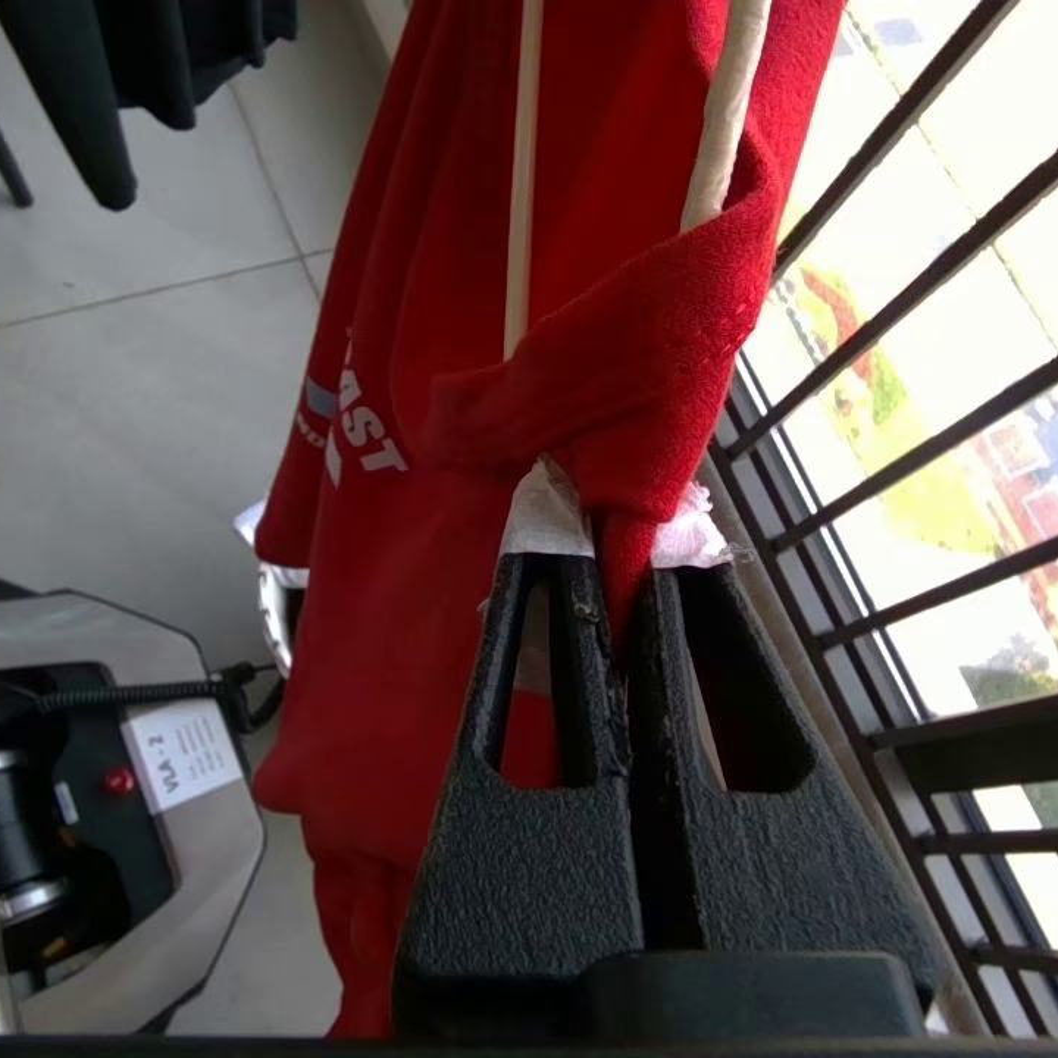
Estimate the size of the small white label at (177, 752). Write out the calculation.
Real size ≈ 9.3 cm
Edges: (137, 768), (227, 733)
Size in the image = √((227 - 137)² + (768 - 733)²) = 97 px
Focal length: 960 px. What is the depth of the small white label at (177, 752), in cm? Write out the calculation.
Distance from the camera = focal length × real size / size in the image = 960 × 9.3 / 97 = 92.0 cm
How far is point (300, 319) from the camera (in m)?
1.45
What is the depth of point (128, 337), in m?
1.37
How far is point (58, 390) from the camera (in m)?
1.32
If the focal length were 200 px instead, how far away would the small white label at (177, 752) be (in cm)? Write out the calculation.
Distance from the camera = focal length × real size / size in the image = 200 × 9.3 / 97 = 19.2 cm
